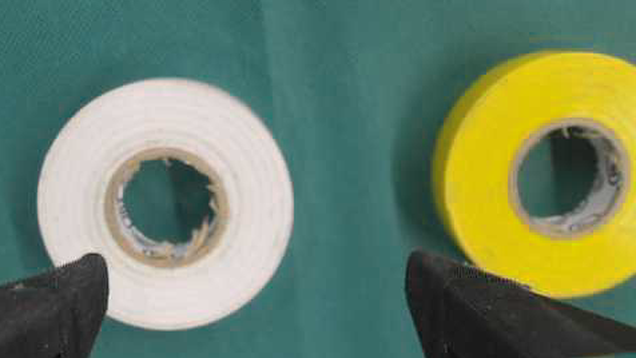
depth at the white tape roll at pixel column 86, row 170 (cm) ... 25.1
